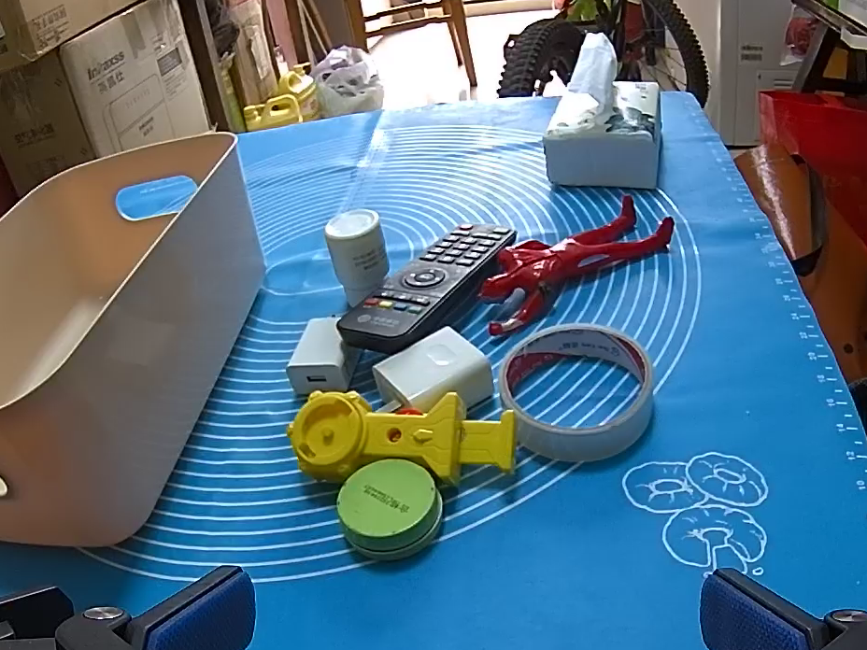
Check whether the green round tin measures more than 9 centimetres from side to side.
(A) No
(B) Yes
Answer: (A) No
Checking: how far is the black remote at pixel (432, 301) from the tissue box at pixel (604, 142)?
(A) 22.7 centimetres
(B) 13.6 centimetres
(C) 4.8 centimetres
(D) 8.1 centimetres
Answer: (A) 22.7 centimetres
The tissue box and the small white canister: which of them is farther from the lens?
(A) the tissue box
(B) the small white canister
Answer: (A) the tissue box
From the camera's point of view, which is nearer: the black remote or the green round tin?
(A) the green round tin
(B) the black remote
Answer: (A) the green round tin
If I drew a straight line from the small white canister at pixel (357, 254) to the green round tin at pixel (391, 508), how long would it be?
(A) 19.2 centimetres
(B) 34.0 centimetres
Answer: (A) 19.2 centimetres
